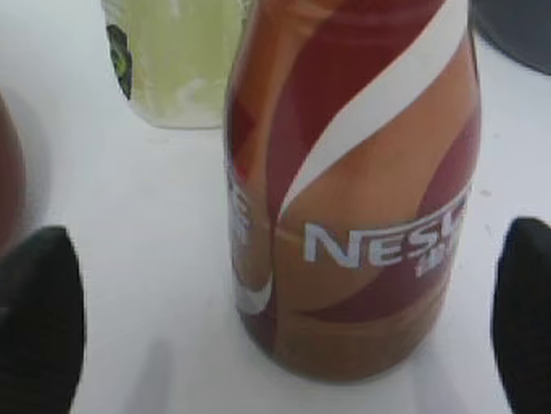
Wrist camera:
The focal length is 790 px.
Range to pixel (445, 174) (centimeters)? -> About 15.4 centimeters.
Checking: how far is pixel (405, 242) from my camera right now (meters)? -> About 0.161 meters.
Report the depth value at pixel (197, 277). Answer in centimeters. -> About 22.7 centimeters.
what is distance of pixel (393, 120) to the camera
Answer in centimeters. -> About 14.2 centimeters.
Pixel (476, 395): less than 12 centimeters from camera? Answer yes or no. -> No.
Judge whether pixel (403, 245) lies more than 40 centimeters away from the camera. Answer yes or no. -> No.
